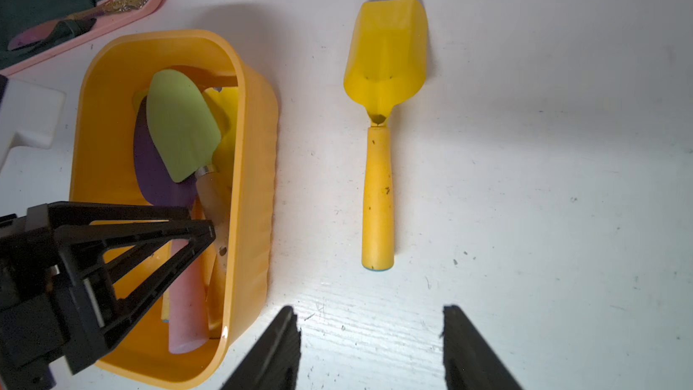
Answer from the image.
To narrow the gap between the green blade seen at (185,132) and the yellow blade seen at (384,78) by nudging only the yellow blade seen at (384,78), which side of the yellow blade seen at (384,78) do you touch, left or right, in the camera's view?
Answer: Right
Which way would a fan aimed from the green blade seen at (185,132) at the yellow blade seen at (384,78) push the air, left or right as seen by the camera?
Answer: Right
